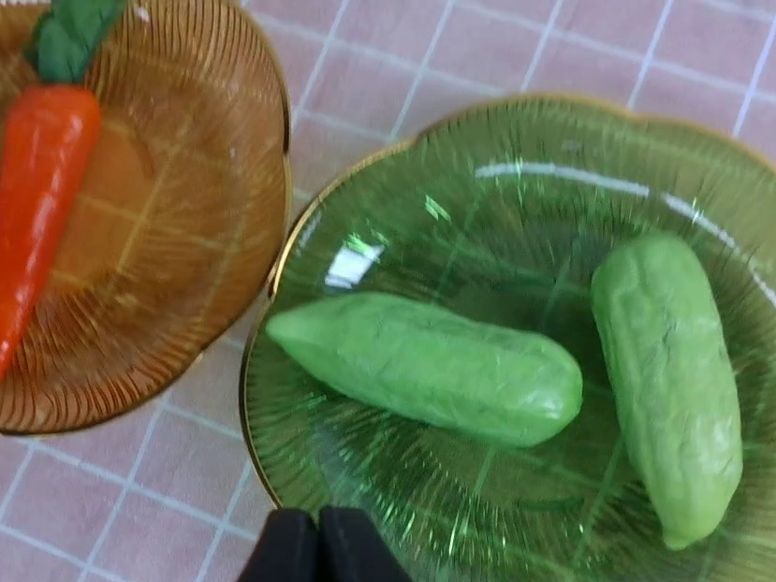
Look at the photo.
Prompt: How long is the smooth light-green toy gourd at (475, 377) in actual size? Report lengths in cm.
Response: Approx. 13.0 centimetres

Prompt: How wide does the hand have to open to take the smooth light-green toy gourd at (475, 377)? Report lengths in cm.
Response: Approx. 4.7 centimetres

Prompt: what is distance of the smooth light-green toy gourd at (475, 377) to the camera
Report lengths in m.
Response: Approx. 0.334 metres

